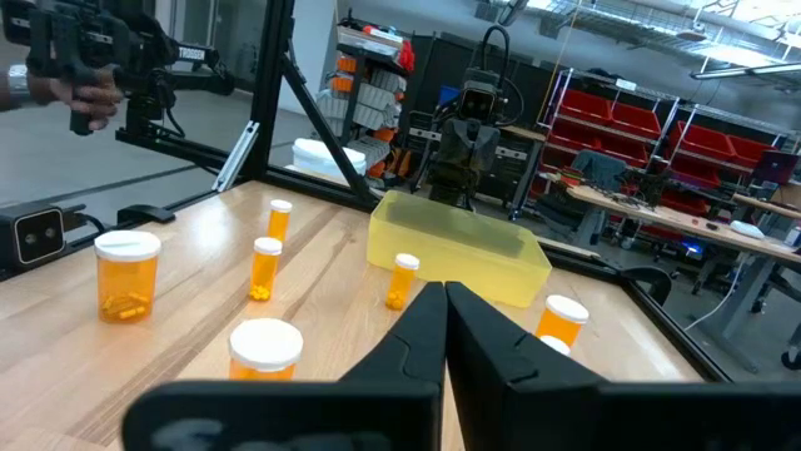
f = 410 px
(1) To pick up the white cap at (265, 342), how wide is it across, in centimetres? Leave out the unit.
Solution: 4.4
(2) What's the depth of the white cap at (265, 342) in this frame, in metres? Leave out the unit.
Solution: 0.256
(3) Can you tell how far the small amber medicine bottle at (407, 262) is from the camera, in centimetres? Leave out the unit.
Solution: 44.6
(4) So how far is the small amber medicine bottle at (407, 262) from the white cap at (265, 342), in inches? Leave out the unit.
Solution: 8.4
